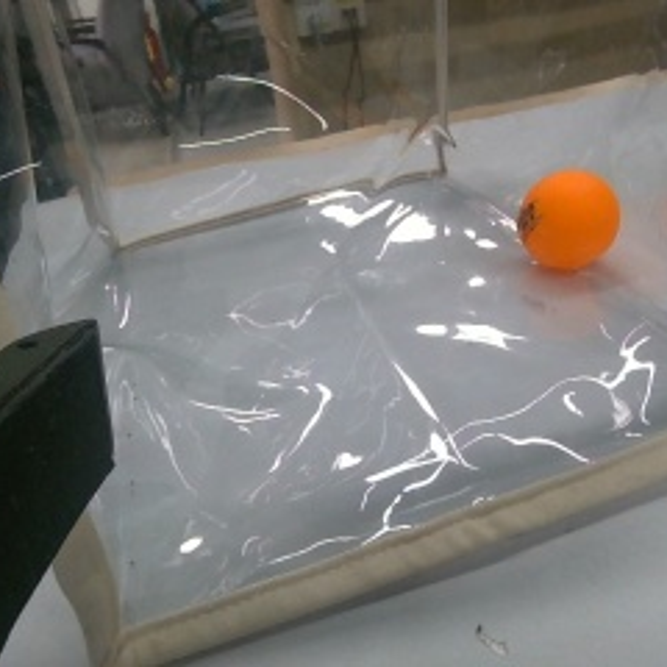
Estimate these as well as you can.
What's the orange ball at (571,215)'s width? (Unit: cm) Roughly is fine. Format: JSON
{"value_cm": 4}
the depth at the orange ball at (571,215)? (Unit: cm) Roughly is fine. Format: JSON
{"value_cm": 25}
